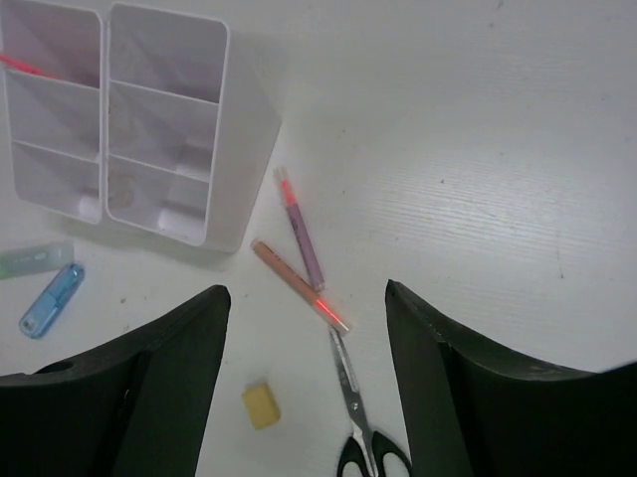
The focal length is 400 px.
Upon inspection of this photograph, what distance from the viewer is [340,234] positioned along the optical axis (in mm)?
353

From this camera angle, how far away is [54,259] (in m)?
0.394

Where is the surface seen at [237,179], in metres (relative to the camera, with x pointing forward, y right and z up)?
(0.320, -0.068, 0.051)

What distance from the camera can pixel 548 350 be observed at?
12.17 inches

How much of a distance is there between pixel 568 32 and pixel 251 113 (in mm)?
285

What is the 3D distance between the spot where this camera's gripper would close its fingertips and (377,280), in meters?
0.200

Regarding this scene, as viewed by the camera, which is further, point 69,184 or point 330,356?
point 69,184

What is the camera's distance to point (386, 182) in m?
0.351

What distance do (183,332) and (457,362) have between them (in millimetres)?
66

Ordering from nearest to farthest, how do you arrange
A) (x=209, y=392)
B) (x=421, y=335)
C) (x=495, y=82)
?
(x=421, y=335), (x=209, y=392), (x=495, y=82)

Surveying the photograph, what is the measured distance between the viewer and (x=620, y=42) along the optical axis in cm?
33.0

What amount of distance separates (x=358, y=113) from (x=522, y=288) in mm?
208

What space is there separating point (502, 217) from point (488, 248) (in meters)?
0.030

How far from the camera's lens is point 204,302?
0.119 m

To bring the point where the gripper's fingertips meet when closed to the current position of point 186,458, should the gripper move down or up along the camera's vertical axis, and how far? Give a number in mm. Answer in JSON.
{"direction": "down", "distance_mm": 37}

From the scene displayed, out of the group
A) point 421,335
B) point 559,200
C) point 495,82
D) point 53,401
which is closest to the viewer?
point 53,401

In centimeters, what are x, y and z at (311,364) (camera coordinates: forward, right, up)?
(34.2, -0.8, -10.7)

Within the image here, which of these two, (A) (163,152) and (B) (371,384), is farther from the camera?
(A) (163,152)

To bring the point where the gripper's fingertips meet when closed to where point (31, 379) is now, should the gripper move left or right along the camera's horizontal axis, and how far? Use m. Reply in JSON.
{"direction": "left", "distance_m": 0.043}

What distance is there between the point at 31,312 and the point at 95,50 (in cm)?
25.9

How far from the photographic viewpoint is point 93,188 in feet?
1.324

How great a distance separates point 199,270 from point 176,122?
0.444 ft

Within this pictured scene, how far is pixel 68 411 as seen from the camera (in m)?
0.056

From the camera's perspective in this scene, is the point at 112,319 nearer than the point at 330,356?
No

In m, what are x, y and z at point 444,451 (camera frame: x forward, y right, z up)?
(0.079, 0.025, -0.042)

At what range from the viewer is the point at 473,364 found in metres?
0.071

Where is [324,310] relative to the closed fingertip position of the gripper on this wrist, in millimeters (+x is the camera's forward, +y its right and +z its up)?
(191, 9, -41)
